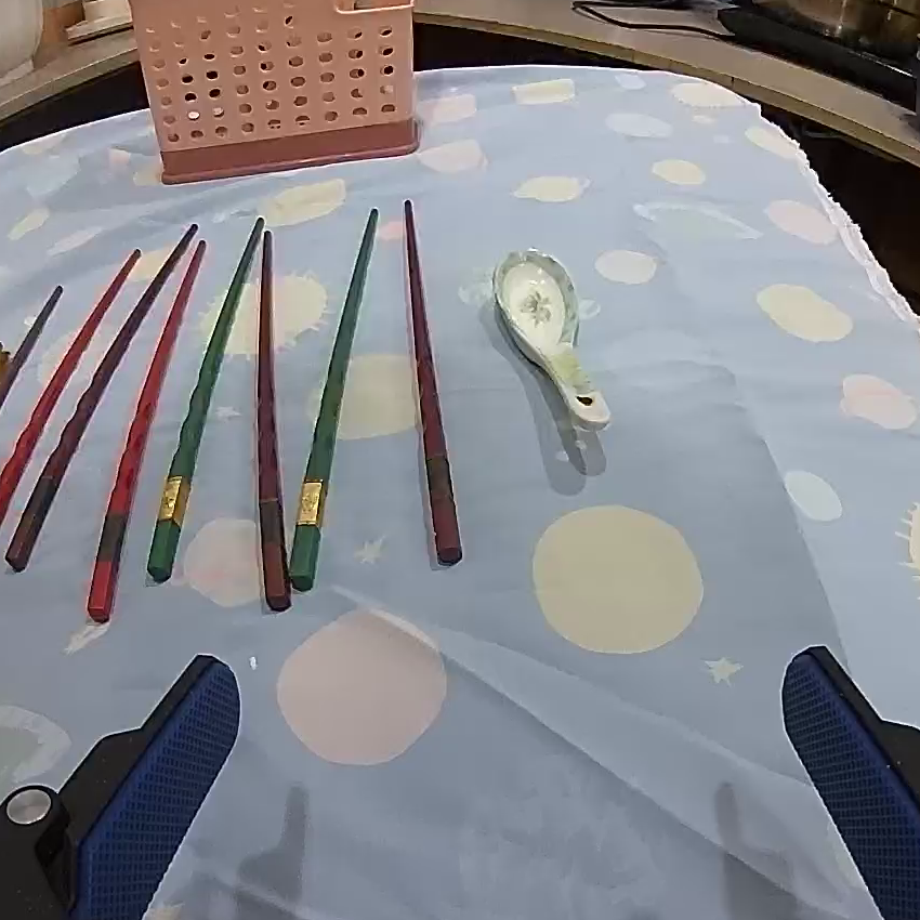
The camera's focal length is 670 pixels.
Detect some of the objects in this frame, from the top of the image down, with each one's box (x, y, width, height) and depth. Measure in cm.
red chopstick: [405, 200, 57, 365]; 20.8 cm
green chopstick: [289, 208, 89, 383]; 20.4 cm
green chopstick: [147, 216, 117, 366]; 20.7 cm
dark brown chopstick: [5, 224, 193, 347]; 21.7 cm
red chopstick: [257, 229, 34, 383]; 21.8 cm
red chopstick: [87, 240, 119, 382]; 18.6 cm
white ceramic spoon: [492, 250, 117, 182]; 29.0 cm

